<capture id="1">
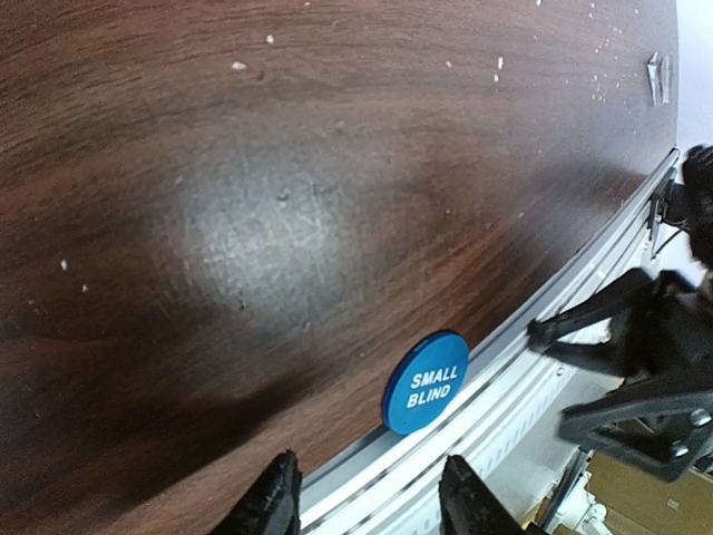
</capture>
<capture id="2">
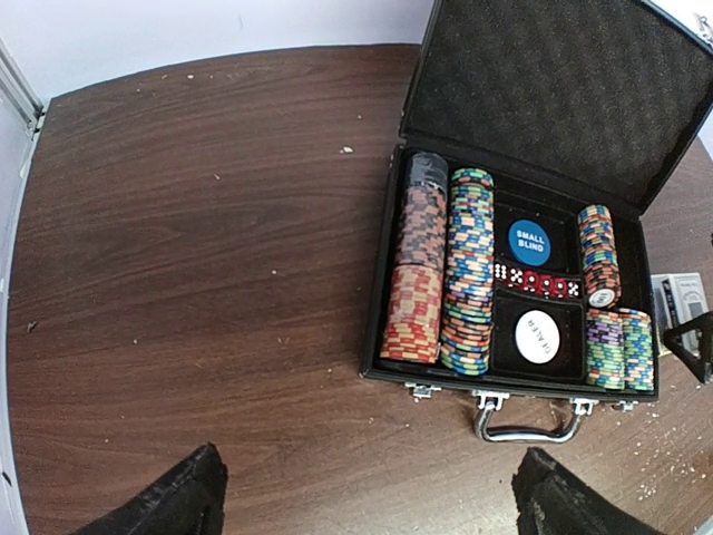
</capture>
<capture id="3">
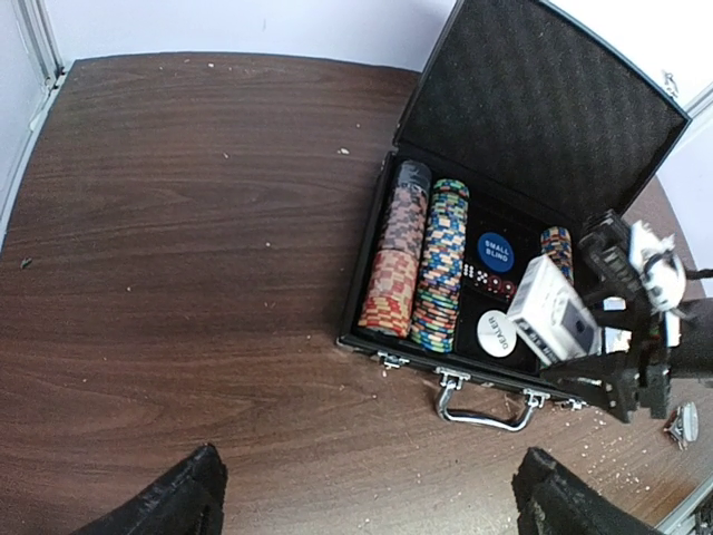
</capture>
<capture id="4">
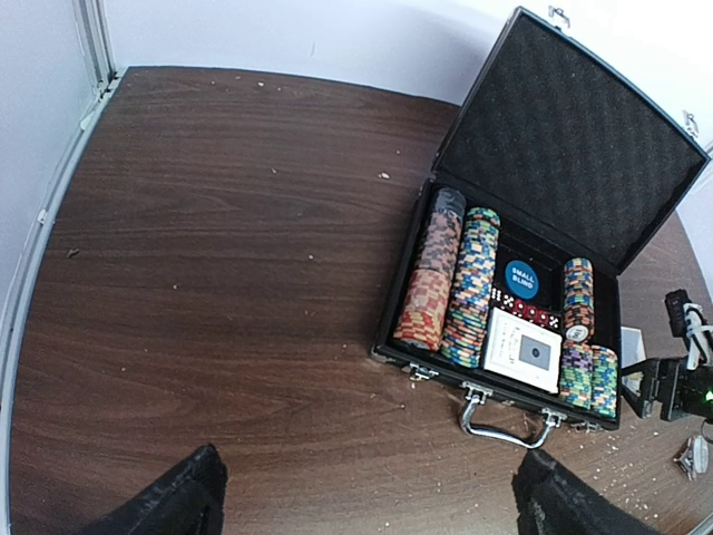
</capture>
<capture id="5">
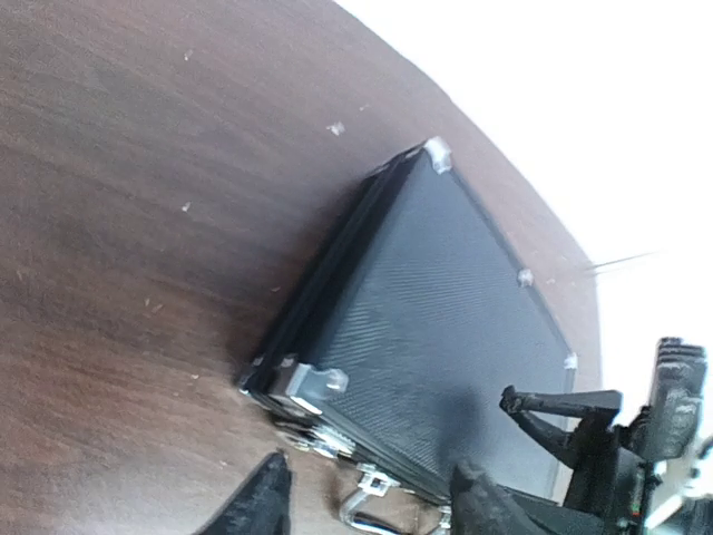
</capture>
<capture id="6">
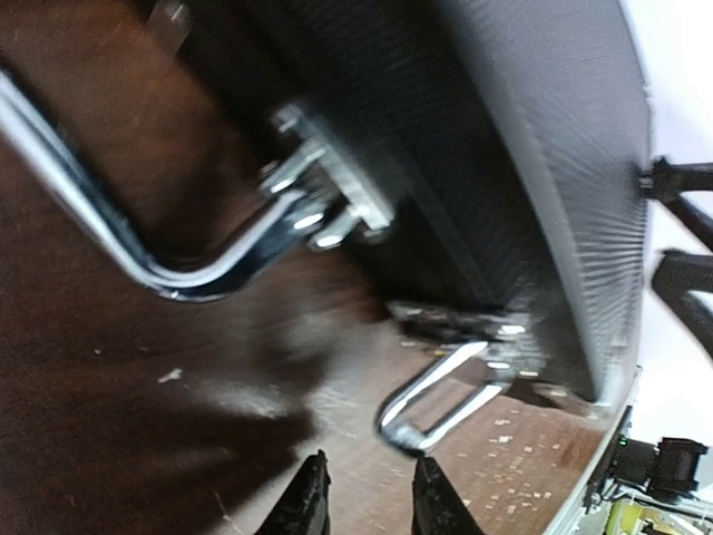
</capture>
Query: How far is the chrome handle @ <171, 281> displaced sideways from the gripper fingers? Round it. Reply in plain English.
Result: In the left-right direction, the chrome handle @ <171, 281> is displaced from the claw by 4 cm left.
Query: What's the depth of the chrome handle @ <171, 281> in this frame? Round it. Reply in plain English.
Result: The distance from the camera to the chrome handle @ <171, 281> is 7 cm.
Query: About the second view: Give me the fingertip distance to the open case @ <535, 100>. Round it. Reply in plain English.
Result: The separation between the fingertips and the open case @ <535, 100> measures 32 cm.
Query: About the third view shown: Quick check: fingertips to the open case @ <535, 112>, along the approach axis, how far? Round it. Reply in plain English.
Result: The along-axis distance from the fingertips to the open case @ <535, 112> works out to 31 cm.
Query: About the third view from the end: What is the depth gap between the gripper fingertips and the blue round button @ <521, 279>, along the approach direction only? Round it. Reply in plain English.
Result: Along the tool axis, the blue round button @ <521, 279> sits beyond the tool tip by 31 cm.
